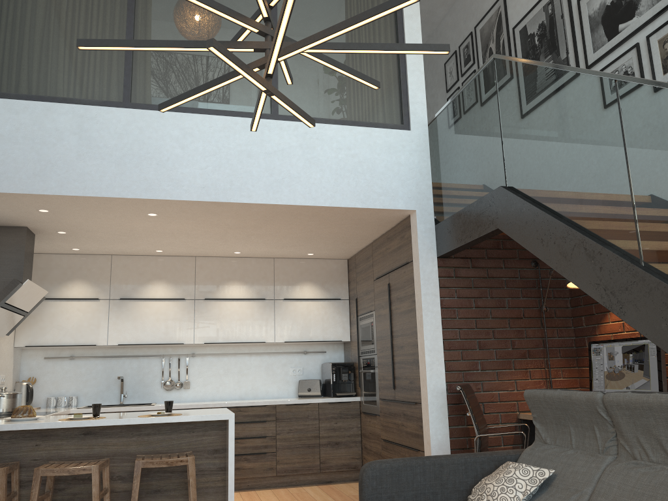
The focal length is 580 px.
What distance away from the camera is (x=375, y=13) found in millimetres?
1627

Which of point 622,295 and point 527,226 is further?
point 527,226

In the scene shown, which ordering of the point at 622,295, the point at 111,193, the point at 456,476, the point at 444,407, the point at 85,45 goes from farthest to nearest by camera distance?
the point at 444,407, the point at 111,193, the point at 456,476, the point at 622,295, the point at 85,45

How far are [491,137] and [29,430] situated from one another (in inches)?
148

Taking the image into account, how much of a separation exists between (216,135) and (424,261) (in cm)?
192

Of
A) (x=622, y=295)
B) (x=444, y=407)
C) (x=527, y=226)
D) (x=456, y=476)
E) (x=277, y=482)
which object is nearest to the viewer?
(x=622, y=295)

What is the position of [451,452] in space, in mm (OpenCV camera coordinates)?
(899, 1541, 4415)

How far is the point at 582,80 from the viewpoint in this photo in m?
3.09

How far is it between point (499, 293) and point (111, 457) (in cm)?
321

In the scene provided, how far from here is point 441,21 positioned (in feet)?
25.0

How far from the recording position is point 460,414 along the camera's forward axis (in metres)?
4.50

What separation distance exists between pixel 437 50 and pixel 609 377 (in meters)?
3.26

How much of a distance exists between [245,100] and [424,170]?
1580 millimetres

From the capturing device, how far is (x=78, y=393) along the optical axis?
237 inches

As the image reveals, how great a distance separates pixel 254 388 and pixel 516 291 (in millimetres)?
3161

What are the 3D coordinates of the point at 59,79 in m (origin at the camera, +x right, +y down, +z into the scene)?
(-2.05, -1.27, 4.31)

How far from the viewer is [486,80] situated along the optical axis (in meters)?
4.09

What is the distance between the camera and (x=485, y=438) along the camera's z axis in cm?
419

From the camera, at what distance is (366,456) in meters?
5.91

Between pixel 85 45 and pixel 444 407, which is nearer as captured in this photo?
pixel 85 45

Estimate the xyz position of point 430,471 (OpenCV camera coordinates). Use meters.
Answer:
(0.50, 1.15, 3.02)

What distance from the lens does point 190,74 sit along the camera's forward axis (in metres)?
4.58

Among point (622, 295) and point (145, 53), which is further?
point (145, 53)
